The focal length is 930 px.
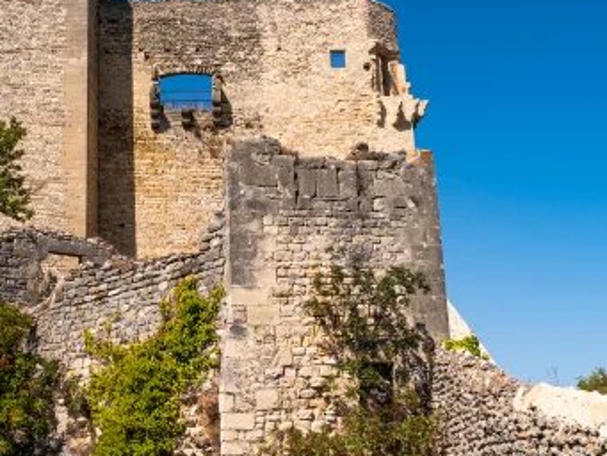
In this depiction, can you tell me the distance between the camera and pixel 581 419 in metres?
7.59

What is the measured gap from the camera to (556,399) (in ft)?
26.5

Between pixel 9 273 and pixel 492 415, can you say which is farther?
pixel 9 273

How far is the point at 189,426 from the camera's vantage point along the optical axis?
10329 millimetres

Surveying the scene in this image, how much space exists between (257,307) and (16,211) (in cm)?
853

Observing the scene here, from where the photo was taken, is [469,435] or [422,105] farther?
[422,105]

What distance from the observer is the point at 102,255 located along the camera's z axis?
1709 centimetres

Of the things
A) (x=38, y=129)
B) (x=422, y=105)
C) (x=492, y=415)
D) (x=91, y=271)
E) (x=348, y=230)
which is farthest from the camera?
(x=422, y=105)

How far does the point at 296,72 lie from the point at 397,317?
1515 cm

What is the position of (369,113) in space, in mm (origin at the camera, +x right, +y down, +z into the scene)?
(1722, -3024, 24647)

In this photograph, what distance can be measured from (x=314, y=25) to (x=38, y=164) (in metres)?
8.47

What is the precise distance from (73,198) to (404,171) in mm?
11898

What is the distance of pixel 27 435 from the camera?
11919mm

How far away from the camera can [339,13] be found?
82.2 ft

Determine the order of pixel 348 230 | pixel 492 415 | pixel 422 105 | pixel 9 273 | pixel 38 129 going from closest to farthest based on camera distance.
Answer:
pixel 492 415
pixel 348 230
pixel 9 273
pixel 38 129
pixel 422 105

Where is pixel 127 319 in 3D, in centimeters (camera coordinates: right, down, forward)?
(-220, 115, 1154)

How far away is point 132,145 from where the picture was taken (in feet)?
77.6

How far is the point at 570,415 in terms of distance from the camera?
7.75 metres

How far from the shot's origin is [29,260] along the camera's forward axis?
15.6 metres

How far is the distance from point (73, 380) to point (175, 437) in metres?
2.21

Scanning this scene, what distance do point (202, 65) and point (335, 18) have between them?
384 cm

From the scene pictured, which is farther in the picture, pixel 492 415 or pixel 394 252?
pixel 394 252

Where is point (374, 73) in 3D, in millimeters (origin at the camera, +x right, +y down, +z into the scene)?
(1878, -4085, 24827)
